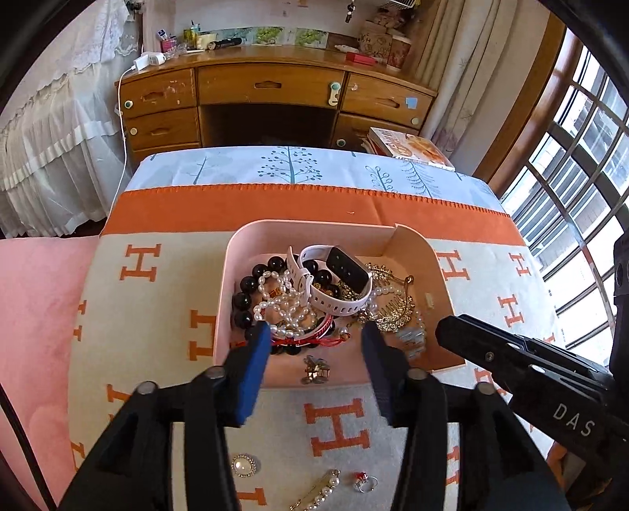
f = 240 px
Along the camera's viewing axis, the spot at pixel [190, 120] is 68 cm out.
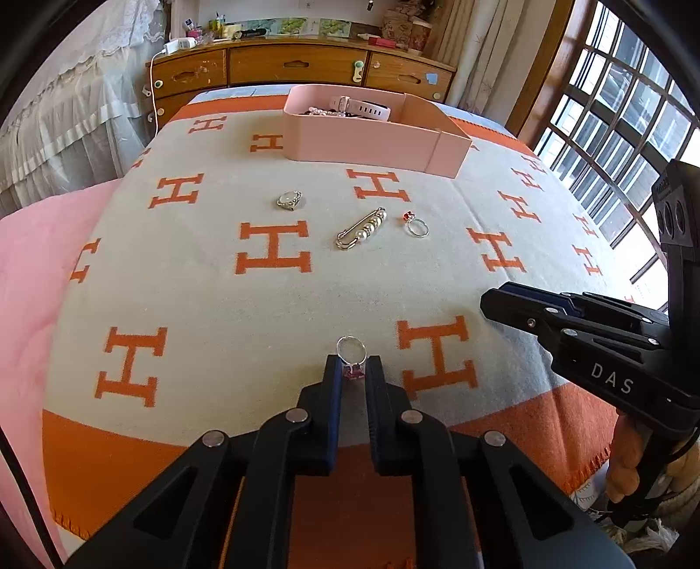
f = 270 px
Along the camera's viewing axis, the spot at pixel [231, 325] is 13 cm out.
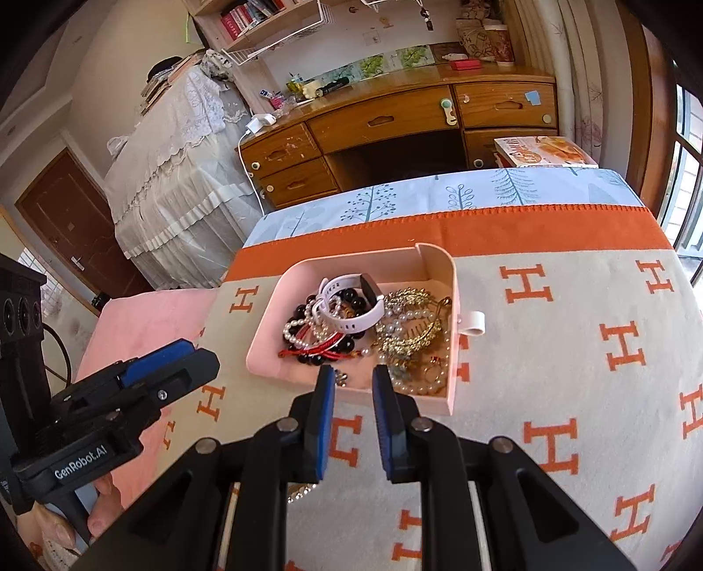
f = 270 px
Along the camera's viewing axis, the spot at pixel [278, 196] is 108 cm out.
